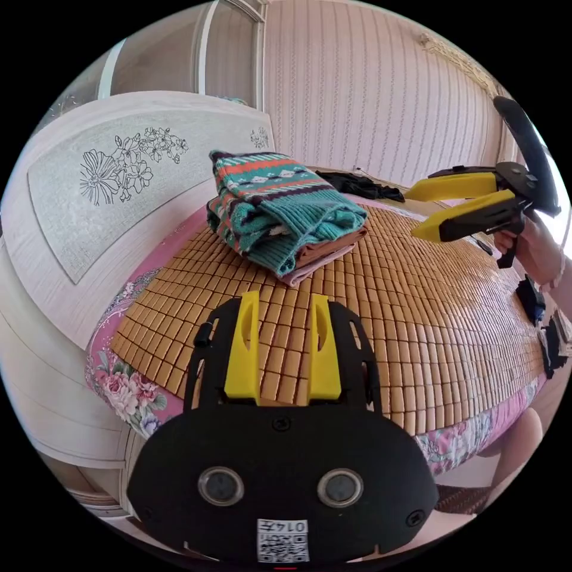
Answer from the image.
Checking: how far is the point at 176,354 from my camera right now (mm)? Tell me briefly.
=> Measured from the camera, the point at 176,354 is 231 mm away.
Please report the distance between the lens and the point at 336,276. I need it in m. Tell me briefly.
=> The z-distance from the camera to the point at 336,276 is 0.362 m.
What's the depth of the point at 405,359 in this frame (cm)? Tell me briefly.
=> Seen from the camera, the point at 405,359 lies at a depth of 23.0 cm.
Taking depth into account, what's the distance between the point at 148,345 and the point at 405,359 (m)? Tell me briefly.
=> Measured in 3D, the distance from the point at 148,345 to the point at 405,359 is 0.458 m.
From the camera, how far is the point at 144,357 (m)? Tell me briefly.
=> Along the camera's viewing axis, the point at 144,357 is 0.218 m out.
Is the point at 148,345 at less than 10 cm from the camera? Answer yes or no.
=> No
